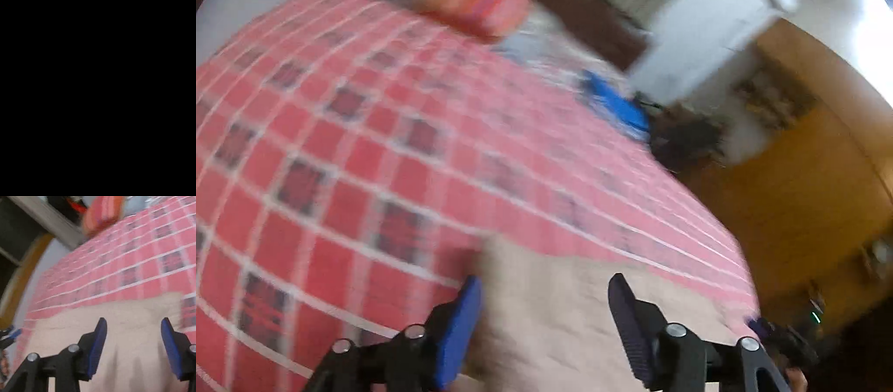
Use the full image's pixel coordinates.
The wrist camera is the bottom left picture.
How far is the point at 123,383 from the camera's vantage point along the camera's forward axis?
19.6cm

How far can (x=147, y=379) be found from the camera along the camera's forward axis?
17.1 cm

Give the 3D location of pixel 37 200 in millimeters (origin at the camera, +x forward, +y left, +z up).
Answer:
(1898, 1130, 1484)

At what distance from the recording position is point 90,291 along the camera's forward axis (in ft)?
1.56

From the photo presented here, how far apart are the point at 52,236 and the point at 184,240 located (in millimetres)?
2363

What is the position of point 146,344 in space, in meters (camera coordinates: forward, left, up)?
(0.200, -0.070, -0.078)

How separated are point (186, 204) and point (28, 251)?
7.116 feet

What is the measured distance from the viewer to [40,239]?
82.83 inches

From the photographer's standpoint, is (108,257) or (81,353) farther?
(108,257)

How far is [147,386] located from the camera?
16.5 cm

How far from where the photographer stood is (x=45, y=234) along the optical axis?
217.5 centimetres

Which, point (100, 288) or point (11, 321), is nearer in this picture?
point (100, 288)

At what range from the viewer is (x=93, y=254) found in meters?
0.59

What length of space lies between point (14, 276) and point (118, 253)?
1.82 m

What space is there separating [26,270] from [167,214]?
1980 millimetres

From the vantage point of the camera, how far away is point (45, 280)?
1.00m

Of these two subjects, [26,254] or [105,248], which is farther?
[26,254]
